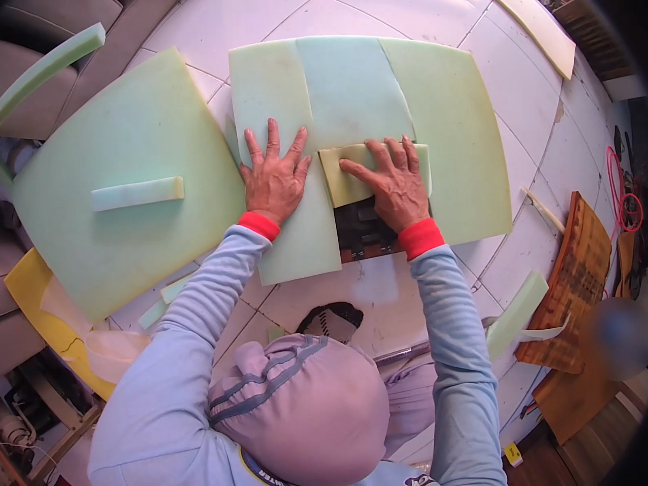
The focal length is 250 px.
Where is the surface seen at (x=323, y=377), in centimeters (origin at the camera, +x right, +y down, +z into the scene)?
(0.2, 10.1, 16.9)

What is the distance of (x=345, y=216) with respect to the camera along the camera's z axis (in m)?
0.475

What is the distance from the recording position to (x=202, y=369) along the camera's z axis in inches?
9.59

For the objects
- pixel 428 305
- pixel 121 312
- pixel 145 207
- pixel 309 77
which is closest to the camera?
pixel 428 305

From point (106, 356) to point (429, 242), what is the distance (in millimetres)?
1001

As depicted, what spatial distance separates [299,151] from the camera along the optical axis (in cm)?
39.8

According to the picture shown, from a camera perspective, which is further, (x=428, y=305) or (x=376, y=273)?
(x=376, y=273)

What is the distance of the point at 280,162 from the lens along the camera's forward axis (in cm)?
38.2

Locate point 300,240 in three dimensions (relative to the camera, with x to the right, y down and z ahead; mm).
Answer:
(-41, -4, 427)

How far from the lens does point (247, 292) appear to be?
562 millimetres

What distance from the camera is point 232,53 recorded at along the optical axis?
0.378 m

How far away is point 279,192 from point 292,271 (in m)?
0.142

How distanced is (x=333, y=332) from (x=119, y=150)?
0.682m

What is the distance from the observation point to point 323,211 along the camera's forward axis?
1.394ft

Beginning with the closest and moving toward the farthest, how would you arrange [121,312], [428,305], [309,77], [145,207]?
[428,305] → [309,77] → [145,207] → [121,312]

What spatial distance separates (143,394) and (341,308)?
45.0cm

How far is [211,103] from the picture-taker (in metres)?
0.492

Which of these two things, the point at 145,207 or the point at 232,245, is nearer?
the point at 232,245

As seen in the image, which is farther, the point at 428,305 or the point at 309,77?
the point at 309,77

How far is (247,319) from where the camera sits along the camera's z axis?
56.2 centimetres

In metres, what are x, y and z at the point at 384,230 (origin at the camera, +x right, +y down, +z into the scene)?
(0.116, -0.024, 0.471)

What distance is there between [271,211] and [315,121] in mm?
183

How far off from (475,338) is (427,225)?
181mm
